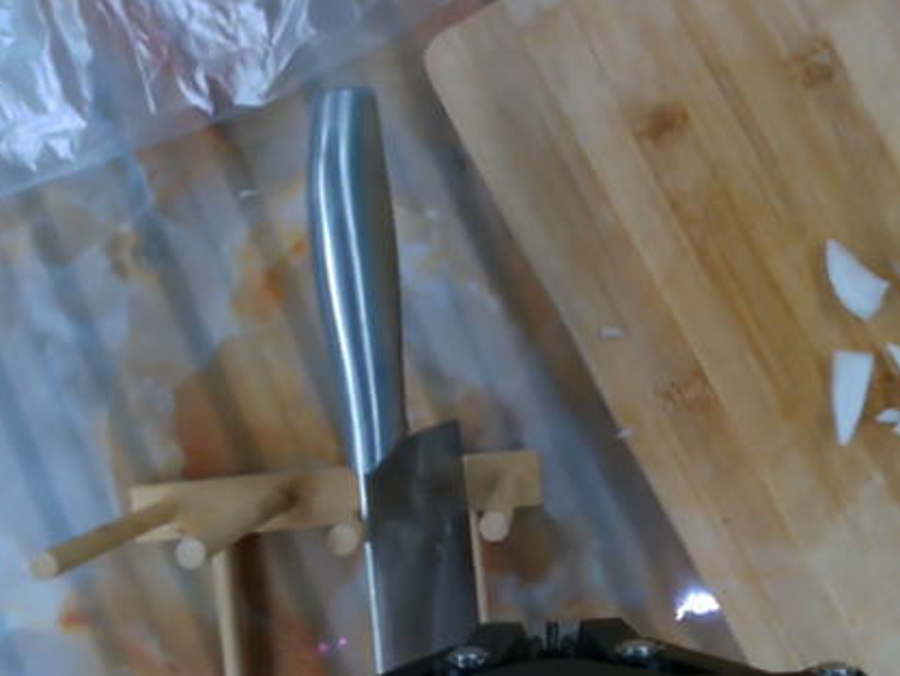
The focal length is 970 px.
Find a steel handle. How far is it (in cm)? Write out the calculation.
Pixel: (349, 186)
Edges: (336, 92), (378, 464)
Size in pixels = √((378 − 336)² + (464 − 92)²) = 374 px
Physical size ≈ 11.5 cm
Distance from the camera = focal length × physical size / size in pixels = 970 × 11.5 / 374 = 29.8 cm
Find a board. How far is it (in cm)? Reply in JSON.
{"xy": [709, 123], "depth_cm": 37.0}
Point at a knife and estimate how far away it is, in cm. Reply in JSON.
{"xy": [420, 575], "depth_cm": 32.5}
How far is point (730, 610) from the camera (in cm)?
37.6
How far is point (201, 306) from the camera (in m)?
0.390
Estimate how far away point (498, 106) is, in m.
0.371
